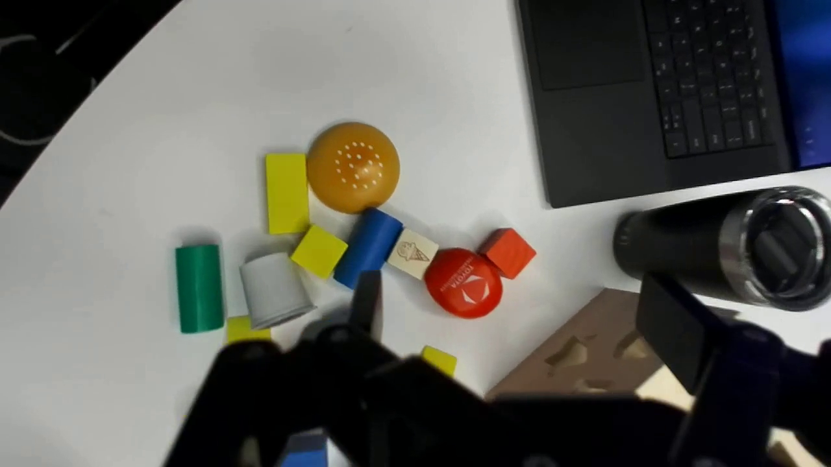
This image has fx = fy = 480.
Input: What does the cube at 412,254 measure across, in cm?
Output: 3
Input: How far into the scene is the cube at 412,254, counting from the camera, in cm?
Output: 36
